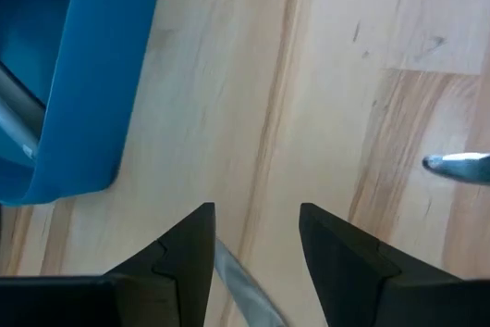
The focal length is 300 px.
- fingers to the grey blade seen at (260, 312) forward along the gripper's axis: 4 centimeters
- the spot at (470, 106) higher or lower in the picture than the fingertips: higher
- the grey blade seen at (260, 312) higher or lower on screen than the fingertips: lower
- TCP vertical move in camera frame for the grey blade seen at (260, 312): down
